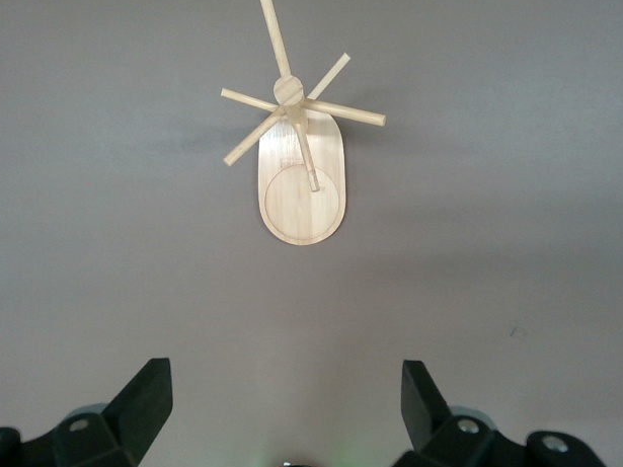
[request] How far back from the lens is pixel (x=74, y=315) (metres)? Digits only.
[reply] 0.666
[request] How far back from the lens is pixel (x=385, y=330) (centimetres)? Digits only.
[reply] 66.9
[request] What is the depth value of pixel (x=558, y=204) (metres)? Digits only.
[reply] 0.631
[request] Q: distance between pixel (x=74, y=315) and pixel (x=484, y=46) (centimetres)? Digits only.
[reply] 79.5
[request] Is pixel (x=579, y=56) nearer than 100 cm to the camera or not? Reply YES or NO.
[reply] YES
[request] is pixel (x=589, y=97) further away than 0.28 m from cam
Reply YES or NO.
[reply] YES
